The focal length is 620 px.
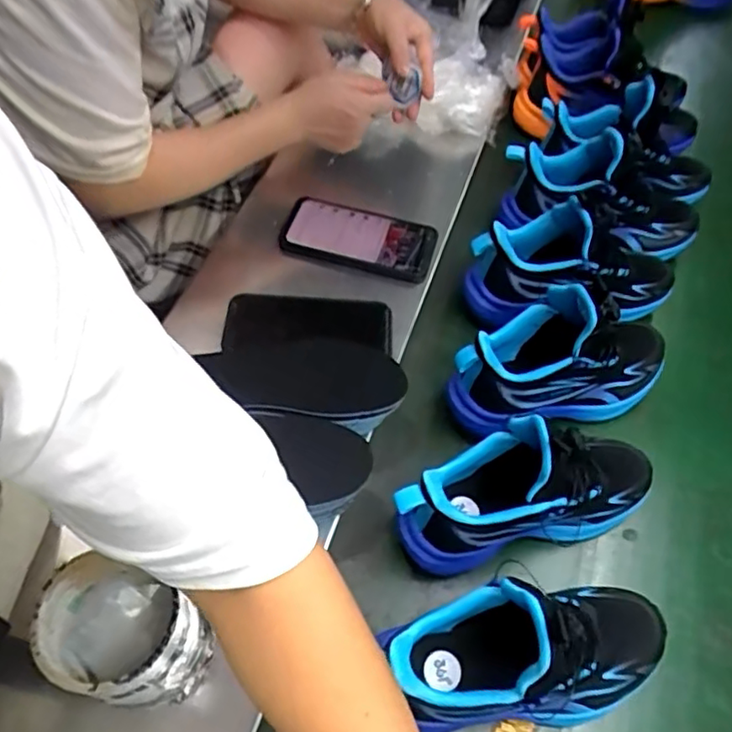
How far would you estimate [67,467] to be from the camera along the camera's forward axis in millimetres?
218

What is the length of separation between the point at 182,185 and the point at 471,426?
423mm

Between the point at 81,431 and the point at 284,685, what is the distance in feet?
0.452

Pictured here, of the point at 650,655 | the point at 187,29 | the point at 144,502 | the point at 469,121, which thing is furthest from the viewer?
the point at 469,121

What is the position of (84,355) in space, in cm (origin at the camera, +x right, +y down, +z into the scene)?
(-9.5, -0.4, 21.1)

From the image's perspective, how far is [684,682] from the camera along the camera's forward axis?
0.485m

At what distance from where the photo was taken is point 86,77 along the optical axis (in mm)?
484

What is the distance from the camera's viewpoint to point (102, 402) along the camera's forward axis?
214 millimetres

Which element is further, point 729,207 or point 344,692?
point 729,207

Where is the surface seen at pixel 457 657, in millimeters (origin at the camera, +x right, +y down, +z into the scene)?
(67, 214, 453)

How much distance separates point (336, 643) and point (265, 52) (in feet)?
2.222

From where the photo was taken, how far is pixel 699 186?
766 millimetres

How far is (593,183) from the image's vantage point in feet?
2.155

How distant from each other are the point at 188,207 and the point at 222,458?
19.86 inches

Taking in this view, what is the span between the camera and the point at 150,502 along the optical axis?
0.777ft

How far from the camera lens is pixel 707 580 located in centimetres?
52.6

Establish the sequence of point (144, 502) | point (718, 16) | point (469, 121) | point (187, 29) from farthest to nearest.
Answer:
point (718, 16)
point (469, 121)
point (187, 29)
point (144, 502)

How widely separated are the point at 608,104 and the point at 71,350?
0.722 m

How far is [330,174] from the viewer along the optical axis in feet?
2.586

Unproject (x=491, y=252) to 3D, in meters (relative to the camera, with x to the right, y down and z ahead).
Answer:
(0.123, -0.111, 0.608)

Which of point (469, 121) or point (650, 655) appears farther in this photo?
point (469, 121)

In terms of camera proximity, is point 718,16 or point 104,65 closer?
point 104,65

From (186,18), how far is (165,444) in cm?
47.2
